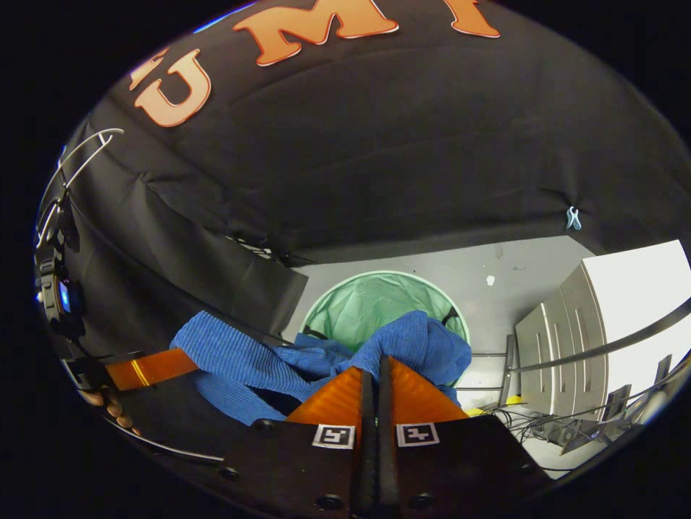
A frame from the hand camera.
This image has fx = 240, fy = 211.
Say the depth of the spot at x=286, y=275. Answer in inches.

The spot at x=286, y=275 appears at a camera distance of 45.6 in.

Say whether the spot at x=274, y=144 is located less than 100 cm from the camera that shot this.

Yes

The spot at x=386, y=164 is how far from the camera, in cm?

From the viewpoint of this photo, the spot at x=386, y=164 is 69.8 cm away.

